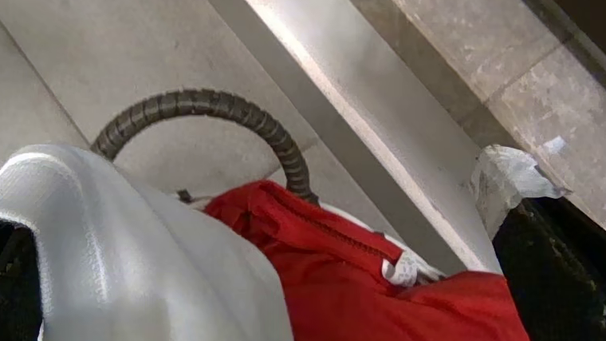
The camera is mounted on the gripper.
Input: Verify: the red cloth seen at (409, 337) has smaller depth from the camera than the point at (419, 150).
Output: yes
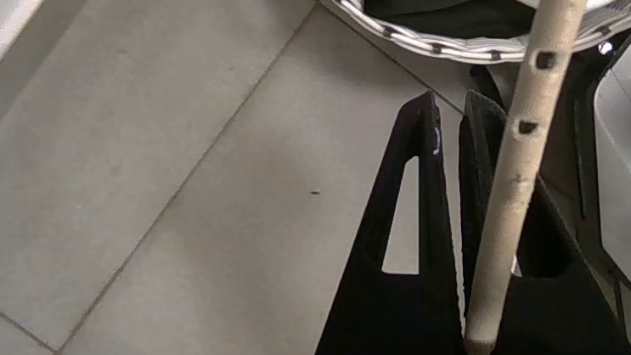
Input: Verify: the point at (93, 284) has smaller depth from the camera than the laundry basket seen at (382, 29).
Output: no
